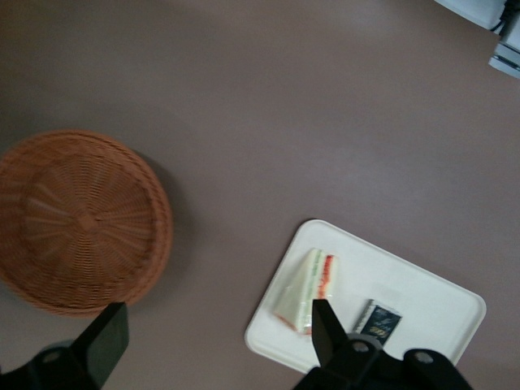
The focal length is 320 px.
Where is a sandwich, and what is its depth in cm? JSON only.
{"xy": [305, 279], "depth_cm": 55.2}
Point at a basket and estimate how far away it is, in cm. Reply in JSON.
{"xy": [76, 218], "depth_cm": 51.4}
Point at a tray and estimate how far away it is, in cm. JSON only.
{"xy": [422, 301], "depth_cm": 56.5}
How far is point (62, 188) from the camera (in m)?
0.507
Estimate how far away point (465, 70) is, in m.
0.517
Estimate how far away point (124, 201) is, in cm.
51.1
